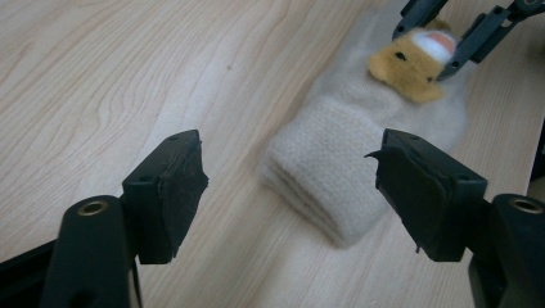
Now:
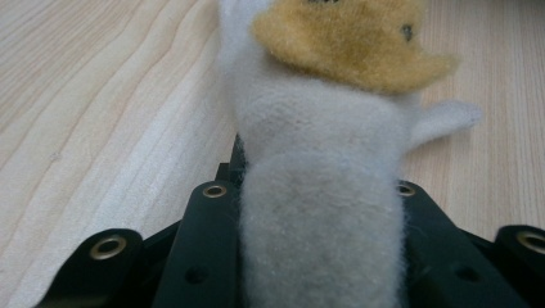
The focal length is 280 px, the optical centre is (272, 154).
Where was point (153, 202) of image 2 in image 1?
[278, 99]
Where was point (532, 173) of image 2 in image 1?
[485, 126]
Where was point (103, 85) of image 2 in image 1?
[249, 33]
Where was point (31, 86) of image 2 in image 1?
[212, 27]
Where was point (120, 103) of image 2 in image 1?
[259, 45]
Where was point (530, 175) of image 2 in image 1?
[483, 126]
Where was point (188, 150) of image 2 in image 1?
[295, 77]
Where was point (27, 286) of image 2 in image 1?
[224, 123]
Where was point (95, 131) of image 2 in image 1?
[247, 58]
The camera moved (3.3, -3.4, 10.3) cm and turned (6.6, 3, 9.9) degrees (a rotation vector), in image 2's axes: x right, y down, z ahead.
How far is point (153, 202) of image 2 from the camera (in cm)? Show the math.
Same point in image 1: (278, 99)
Lens distortion: small
Corrected for the turn = (278, 99) rotated by (-6.6, -3, -9.9) degrees = (257, 133)
Disparity in x = 257 − 153 = 104 px
Pixels from centre = 257 − 272 = -15 px
Depth = (focal length × move right − pixels from centre × move ahead) ÷ disparity = (280 × 3.3 − (-15) × 10.3) ÷ 104 = (924 − (-154.5)) ÷ 104 = 1078.5 ÷ 104 = 10.4 cm
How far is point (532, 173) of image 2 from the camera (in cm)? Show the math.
Same point in image 1: (485, 126)
Lens distortion: small
Corrected for the turn = (485, 126) rotated by (-6.6, -3, -9.9) degrees = (456, 125)
Disparity in x = 456 − 532 = -76 px
Pixels from centre = 456 − 272 = 184 px
Depth = (focal length × move right − pixels from centre × move ahead) ÷ disparity = (280 × 3.3 − 184 × 10.3) ÷ (-76) = (924 − 1895.2) ÷ (-76) = -971.2 ÷ (-76) = 12.8 cm
